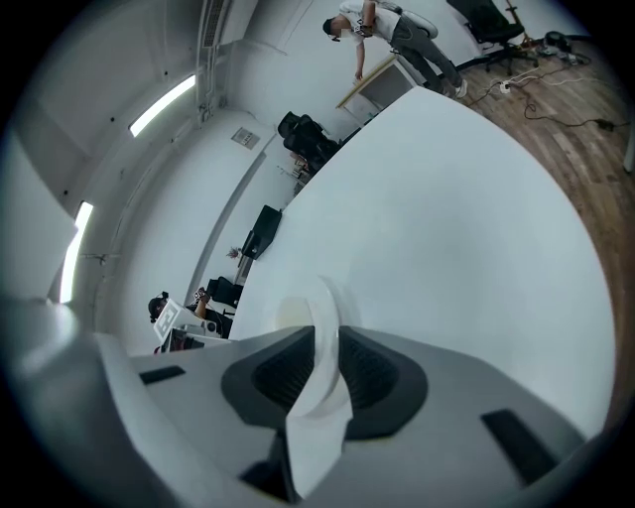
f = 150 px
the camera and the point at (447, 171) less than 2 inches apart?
no
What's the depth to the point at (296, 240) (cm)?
32.0 centimetres
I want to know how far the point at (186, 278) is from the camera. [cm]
216.9 centimetres
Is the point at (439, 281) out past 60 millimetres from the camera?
yes
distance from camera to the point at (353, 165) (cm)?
24.0 centimetres
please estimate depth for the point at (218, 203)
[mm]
2517 millimetres
